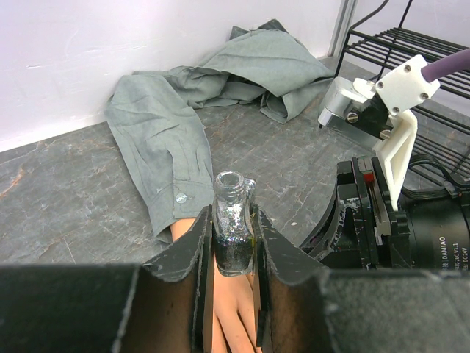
Suppose the photo fades out column by column, beginning on the left. Is the grey sleeve near <158, 134> gone before the middle of the picture?
Yes
Nudging the grey sleeve near <158, 134> so it sits nearer the image's vertical centre line means moving it which way, right or left?
Right
A graduated filter darkens the photo progressively toward its bottom edge. Which of the small bottle near <233, 245> or the grey sleeve near <158, 134> gets darkened more?
The small bottle
If you ran a tape measure from the lens to each object, which of the small bottle near <233, 245> or the grey sleeve near <158, 134> would give the smaller reading?
The small bottle
Suppose a depth sensor's output is colored so far things are bright and near things are dark. Which of the small bottle near <233, 245> or the grey sleeve near <158, 134> shows up darker?
The small bottle
Viewing this photo on a small screen that starts at the top and scrolls down, which of the small bottle near <233, 245> or the grey sleeve near <158, 134> comes into view first?
The grey sleeve
